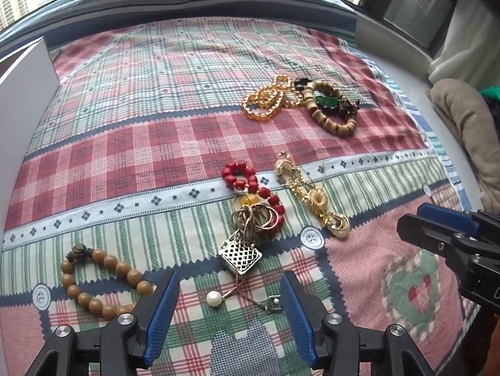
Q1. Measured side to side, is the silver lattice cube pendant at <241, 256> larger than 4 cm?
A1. No

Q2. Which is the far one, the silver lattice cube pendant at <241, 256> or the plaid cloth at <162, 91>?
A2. The plaid cloth is farther.

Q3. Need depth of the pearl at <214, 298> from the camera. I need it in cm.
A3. Close to 15.2 cm.

